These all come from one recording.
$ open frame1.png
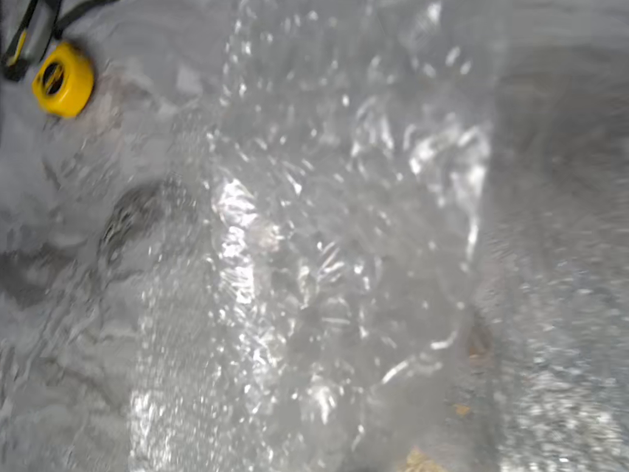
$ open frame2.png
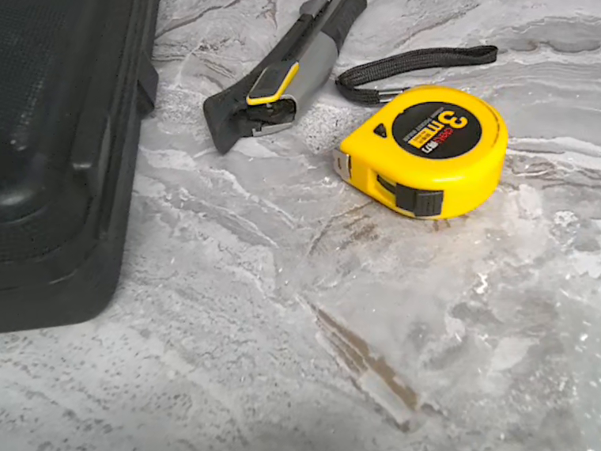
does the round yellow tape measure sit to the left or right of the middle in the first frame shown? Left
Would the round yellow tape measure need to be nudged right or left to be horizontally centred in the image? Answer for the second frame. Left
